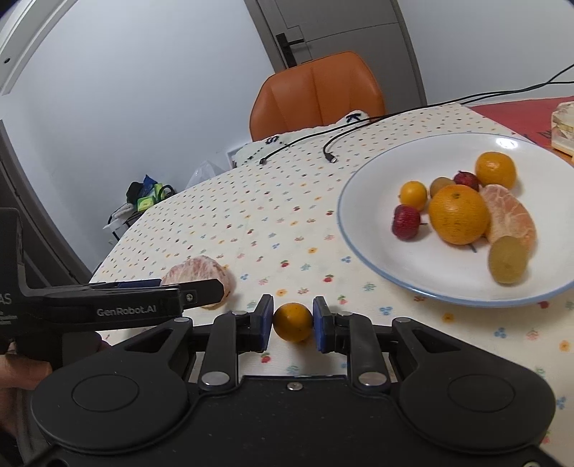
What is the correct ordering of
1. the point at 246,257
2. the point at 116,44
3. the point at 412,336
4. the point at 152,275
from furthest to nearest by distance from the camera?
the point at 116,44 > the point at 152,275 > the point at 246,257 > the point at 412,336

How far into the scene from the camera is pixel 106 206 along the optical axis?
1915mm

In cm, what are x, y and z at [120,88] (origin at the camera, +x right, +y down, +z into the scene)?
(-123.9, -104.9, 137.4)

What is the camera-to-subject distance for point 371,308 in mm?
159

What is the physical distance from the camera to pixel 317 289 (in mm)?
190

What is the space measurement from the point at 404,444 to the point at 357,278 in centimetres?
15.0

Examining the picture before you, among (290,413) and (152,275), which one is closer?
(290,413)

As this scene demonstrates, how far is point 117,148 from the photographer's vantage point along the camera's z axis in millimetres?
1633

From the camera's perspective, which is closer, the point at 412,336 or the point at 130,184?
the point at 412,336

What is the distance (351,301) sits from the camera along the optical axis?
0.170 m

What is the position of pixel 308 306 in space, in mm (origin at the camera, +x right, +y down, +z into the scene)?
(9, 47, 180)

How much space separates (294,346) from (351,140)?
351 millimetres

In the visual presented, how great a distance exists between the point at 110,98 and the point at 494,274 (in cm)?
219.4

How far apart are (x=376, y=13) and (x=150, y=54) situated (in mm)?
1458

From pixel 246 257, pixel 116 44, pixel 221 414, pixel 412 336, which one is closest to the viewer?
pixel 221 414

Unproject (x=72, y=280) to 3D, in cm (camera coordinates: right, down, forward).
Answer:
(-243.1, 46.6, 214.0)

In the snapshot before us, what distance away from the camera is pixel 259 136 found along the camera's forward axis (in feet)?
2.865

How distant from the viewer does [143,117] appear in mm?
1521

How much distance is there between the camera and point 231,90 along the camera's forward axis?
4.798 feet

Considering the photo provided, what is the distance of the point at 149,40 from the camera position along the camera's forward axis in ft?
3.945

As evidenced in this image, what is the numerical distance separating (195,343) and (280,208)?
0.233m

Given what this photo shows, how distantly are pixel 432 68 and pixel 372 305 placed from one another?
62.52 inches
